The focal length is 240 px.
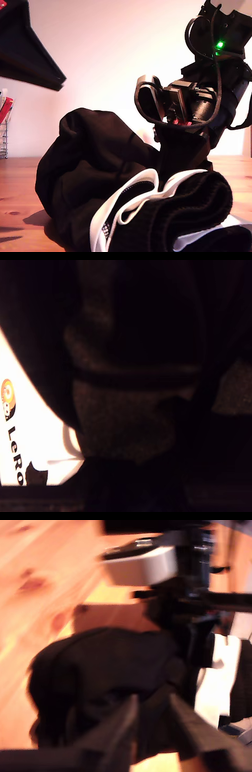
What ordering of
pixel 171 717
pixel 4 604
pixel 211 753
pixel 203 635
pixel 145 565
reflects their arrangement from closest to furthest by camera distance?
pixel 211 753 → pixel 171 717 → pixel 145 565 → pixel 203 635 → pixel 4 604

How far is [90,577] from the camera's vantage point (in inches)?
16.23

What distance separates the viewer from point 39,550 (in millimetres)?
433

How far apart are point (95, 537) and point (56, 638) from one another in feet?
0.761

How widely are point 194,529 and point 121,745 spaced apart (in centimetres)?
19.0

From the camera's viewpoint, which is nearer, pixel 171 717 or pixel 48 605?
pixel 171 717

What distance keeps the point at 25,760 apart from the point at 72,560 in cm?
41.7

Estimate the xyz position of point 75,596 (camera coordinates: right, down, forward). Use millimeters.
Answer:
(-78, -77, 388)

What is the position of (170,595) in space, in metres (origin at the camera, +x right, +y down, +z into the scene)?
(0.046, -0.051, 0.243)

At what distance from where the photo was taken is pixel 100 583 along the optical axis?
1.338 ft

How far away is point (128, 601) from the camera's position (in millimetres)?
394

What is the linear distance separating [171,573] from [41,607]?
238 millimetres

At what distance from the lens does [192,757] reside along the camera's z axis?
0.086 m

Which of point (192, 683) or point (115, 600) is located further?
point (115, 600)

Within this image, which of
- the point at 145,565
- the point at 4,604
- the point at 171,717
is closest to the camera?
the point at 171,717

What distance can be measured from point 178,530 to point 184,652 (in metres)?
0.124

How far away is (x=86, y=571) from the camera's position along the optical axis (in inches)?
16.46

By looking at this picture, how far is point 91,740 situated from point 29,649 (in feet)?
0.906

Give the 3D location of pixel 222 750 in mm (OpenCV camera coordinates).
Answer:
(25, 27, 59)

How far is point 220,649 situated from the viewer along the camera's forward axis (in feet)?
0.853

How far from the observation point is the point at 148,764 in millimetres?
272

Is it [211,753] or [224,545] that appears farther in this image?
[224,545]

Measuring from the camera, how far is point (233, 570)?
0.466m
